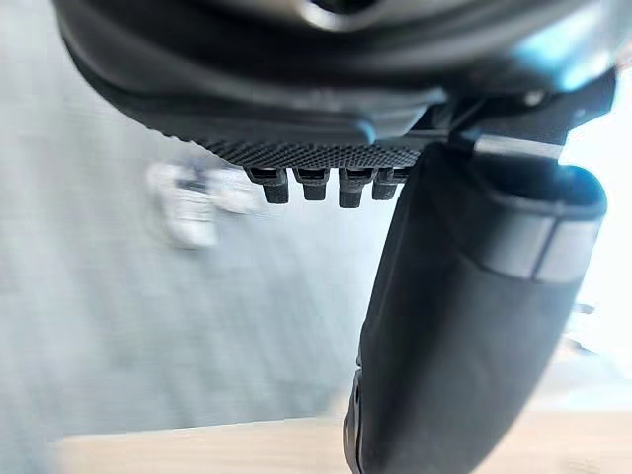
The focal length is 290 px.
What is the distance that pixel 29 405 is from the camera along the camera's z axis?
45.0 centimetres

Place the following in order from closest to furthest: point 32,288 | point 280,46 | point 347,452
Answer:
point 280,46, point 347,452, point 32,288

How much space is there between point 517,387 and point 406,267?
0.093ft

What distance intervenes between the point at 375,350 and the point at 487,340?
2.0 centimetres

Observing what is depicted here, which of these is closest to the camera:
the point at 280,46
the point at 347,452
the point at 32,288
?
the point at 280,46

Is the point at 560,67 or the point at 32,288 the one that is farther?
the point at 32,288

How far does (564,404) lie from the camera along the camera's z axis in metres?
0.163

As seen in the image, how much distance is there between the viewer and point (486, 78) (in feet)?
0.138

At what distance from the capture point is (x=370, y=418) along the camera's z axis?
0.062 metres

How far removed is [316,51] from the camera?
40 mm

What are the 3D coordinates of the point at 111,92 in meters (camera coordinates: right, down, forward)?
(-0.036, -0.026, 0.048)

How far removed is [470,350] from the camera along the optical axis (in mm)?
48

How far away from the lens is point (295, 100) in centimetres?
4.5

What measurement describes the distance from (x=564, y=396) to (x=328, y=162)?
19.4 cm

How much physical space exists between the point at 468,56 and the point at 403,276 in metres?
0.033

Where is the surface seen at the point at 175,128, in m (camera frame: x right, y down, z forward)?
(-0.028, -0.022, 0.054)

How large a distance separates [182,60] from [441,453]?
0.081 metres

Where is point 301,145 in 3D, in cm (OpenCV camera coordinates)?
(-0.6, -2.3, 6.5)

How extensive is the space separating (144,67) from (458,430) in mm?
80

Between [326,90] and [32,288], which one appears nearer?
[326,90]

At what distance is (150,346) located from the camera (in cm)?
60.4

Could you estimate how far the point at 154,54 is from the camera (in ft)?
0.136

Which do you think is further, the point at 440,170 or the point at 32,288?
the point at 32,288
